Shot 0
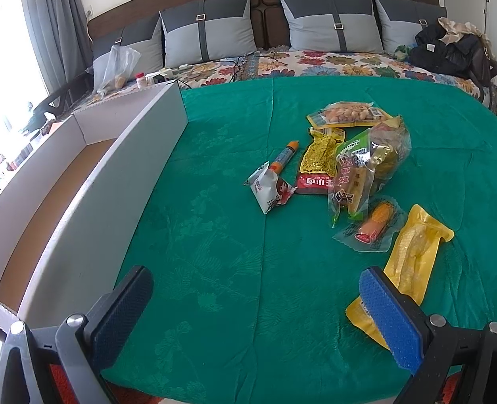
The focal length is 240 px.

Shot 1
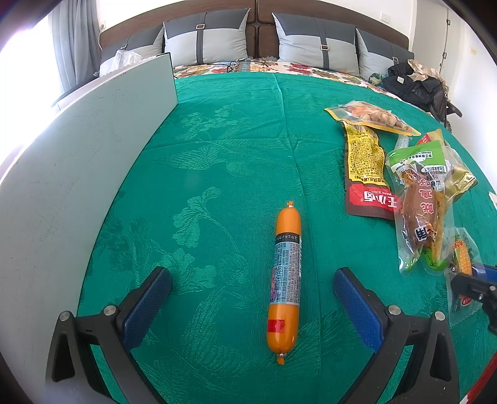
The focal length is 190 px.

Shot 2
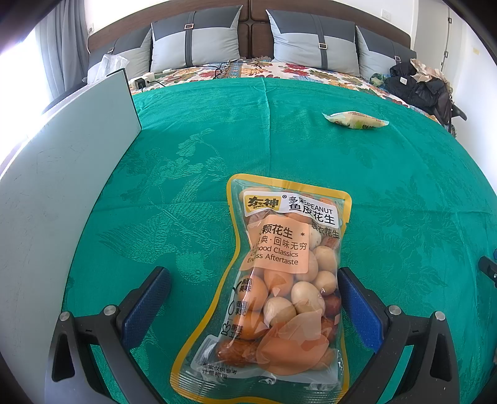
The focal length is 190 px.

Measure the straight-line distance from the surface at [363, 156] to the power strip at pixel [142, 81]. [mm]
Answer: roughly 954 mm
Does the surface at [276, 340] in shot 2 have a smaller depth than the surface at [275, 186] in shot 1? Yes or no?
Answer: yes
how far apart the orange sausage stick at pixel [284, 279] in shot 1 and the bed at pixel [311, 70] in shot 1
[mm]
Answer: roughly 1104 mm
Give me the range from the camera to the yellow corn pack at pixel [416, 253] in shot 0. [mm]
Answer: roughly 198 mm
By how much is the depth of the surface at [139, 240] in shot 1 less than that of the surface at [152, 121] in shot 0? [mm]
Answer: 226 mm
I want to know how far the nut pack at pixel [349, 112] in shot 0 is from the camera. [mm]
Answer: roughly 378 mm
